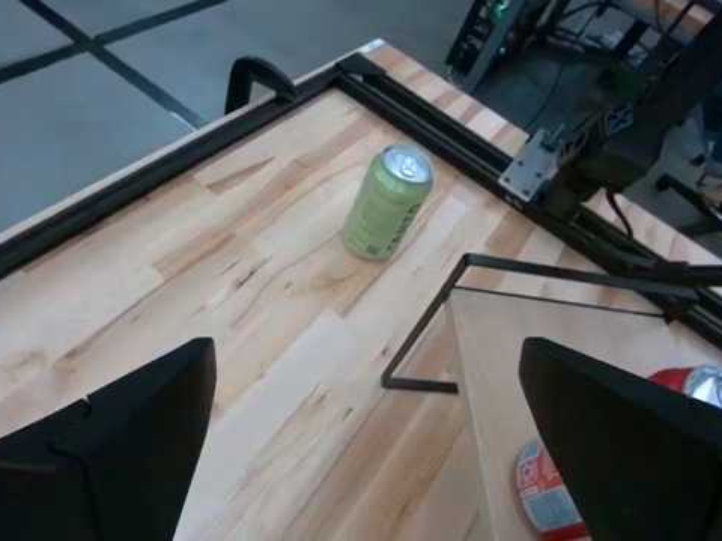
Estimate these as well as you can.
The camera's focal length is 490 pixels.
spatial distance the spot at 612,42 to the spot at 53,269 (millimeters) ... 3403
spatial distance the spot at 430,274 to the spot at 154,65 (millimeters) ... 1863
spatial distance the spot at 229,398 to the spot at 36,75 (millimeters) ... 1863
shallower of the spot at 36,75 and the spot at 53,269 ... spot at 53,269
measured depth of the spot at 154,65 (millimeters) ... 1951
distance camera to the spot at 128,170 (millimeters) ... 510
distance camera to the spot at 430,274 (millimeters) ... 584
